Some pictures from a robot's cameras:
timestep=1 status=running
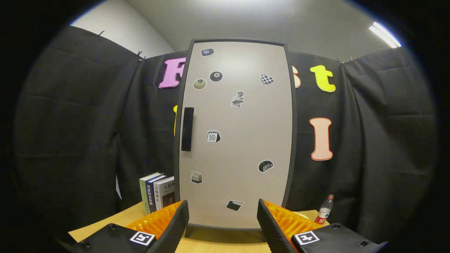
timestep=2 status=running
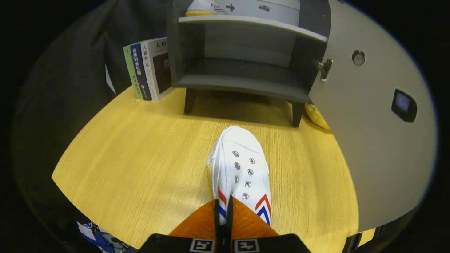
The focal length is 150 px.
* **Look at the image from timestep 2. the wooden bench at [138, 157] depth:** 287mm.
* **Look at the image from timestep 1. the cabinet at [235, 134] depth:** 408mm.
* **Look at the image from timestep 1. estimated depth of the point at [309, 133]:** 767mm.
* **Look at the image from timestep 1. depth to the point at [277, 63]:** 431mm.
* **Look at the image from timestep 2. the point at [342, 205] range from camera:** 203mm.
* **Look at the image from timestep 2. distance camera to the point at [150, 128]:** 359mm.
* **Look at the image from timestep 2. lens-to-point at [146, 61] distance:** 348mm.
